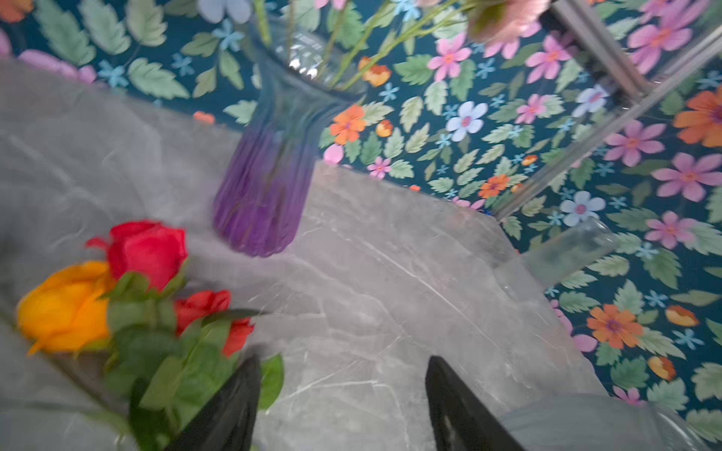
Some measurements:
Projected onto the approach axis, the distance from the fingertips to the red rose at [207, 303] comes to 4.4 inches.
The lateral offset of the vase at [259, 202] from the gripper fingertips is 3.4 inches left.
The lateral offset of the red rose at [207, 303] from the gripper fingertips is 4.8 inches left.
